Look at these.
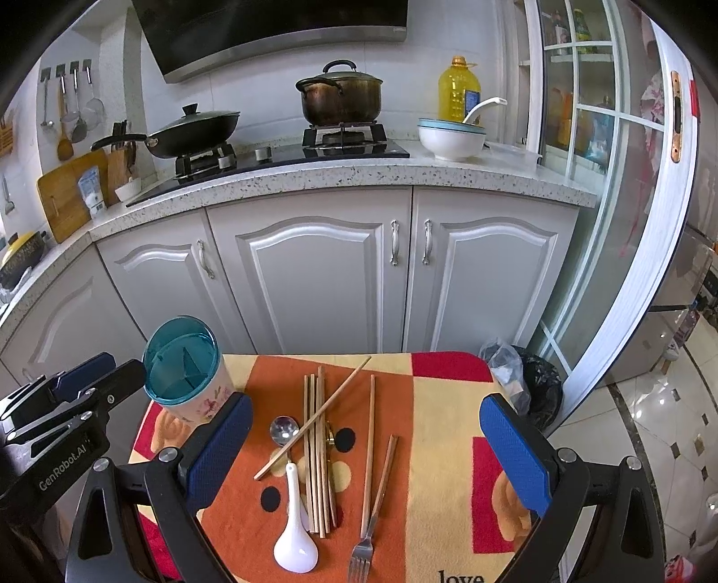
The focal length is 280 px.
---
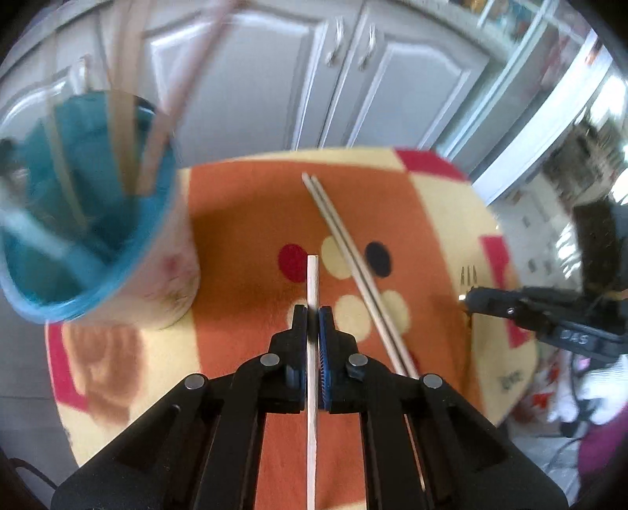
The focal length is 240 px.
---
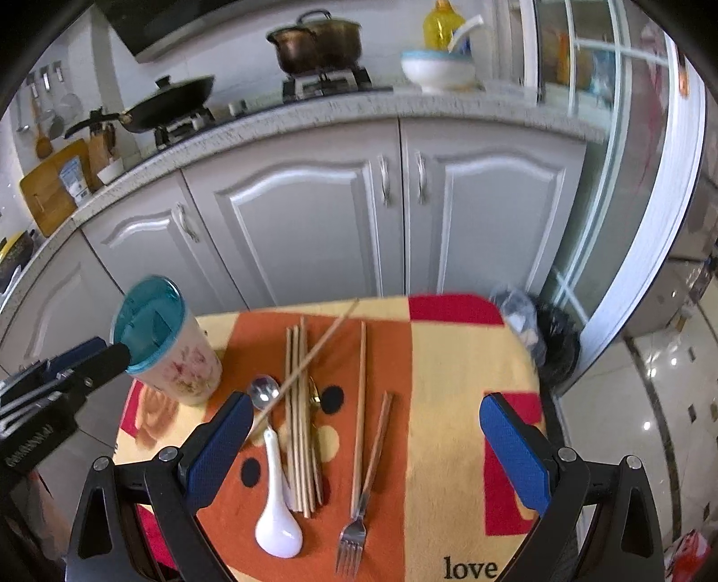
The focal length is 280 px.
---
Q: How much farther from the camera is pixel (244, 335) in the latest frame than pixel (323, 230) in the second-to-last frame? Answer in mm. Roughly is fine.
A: 158
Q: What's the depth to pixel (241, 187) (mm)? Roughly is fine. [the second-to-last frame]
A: 221
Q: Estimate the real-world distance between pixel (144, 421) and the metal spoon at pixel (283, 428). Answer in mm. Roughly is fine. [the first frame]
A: 273
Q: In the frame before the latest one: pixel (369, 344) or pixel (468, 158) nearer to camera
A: pixel (369, 344)
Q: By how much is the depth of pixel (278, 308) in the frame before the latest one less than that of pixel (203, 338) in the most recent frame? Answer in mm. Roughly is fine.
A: 115
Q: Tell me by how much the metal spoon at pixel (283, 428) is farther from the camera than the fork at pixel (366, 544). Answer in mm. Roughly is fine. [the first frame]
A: 100
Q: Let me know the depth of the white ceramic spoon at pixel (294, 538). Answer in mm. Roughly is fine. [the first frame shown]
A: 231
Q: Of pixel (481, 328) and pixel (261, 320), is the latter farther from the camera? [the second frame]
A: No
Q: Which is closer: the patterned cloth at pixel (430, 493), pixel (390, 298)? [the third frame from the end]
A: patterned cloth at pixel (430, 493)
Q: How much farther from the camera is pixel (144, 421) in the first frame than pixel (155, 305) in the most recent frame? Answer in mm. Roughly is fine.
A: 54
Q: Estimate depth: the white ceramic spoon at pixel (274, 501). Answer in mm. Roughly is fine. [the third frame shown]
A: 223
